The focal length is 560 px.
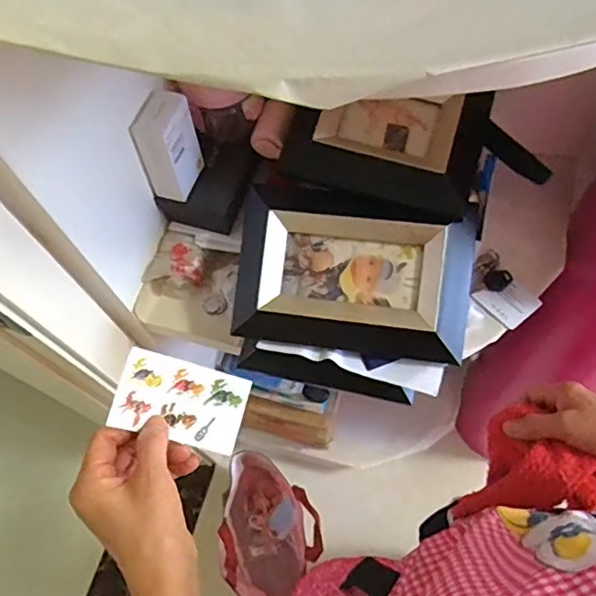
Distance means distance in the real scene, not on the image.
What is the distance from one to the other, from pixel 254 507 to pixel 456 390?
0.54 meters

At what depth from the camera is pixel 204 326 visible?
0.69 m

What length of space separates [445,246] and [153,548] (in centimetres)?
40.5

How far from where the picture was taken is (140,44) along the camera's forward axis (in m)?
0.30

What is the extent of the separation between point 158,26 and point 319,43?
0.09 meters

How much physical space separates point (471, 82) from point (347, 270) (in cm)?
34.8

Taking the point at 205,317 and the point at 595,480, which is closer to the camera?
the point at 595,480

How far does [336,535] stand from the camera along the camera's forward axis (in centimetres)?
134.6

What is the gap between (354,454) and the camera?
4.324 feet

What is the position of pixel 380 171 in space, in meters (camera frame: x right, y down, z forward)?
(0.089, -0.136, 0.604)

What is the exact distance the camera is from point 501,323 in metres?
0.67

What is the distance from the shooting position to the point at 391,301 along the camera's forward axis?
24.06 inches

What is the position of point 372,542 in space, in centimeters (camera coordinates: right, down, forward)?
(17.8, 58.2, 134.5)

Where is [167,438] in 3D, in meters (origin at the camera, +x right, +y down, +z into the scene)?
(-0.091, 0.099, 0.395)

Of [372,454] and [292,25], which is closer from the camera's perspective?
[292,25]

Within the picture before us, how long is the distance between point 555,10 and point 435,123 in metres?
0.31

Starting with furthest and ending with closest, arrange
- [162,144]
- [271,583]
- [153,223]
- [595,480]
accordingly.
[271,583]
[153,223]
[162,144]
[595,480]

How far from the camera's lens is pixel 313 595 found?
69.8 centimetres

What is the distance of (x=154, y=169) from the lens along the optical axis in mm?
609

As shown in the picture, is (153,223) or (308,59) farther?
(153,223)

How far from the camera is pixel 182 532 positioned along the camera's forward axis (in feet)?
1.17

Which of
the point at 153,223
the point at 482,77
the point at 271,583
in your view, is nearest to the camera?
the point at 482,77

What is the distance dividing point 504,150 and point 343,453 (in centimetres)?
86.8
